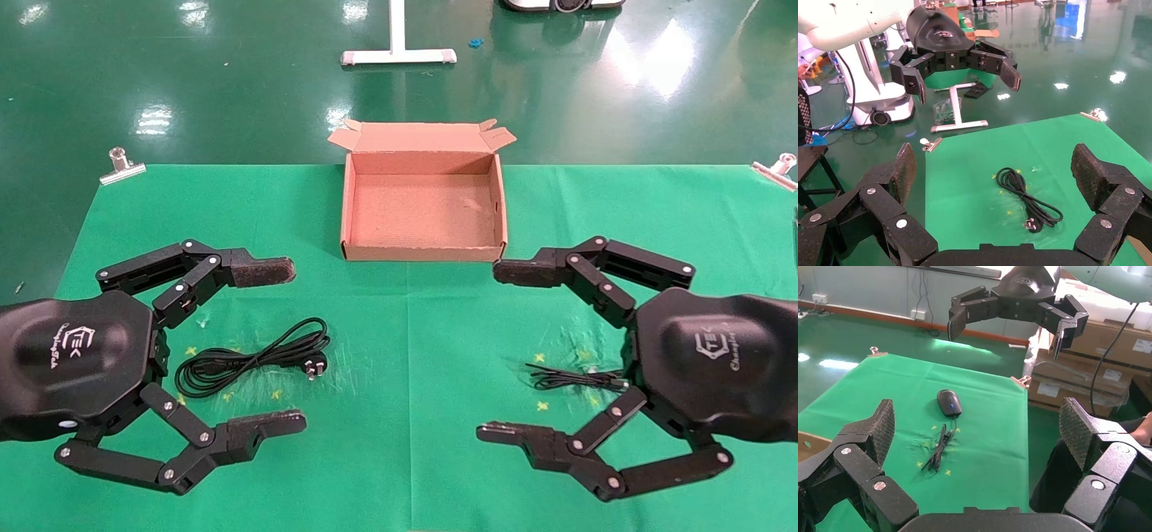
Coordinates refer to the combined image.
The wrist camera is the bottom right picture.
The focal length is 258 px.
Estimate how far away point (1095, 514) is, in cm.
7.4
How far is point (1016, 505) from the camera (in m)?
0.513
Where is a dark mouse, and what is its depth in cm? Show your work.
Pixel: (949, 403)
Edge pixels: (939, 407), (959, 399)
Apparent span = √((959 - 939)² + (407 - 399)²) = 22 px
Actual span ≈ 6.0 cm
Distance from the camera = focal length × actual span / apparent span = 258 × 6.0 / 22 = 70.4 cm
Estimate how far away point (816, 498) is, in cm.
9.6
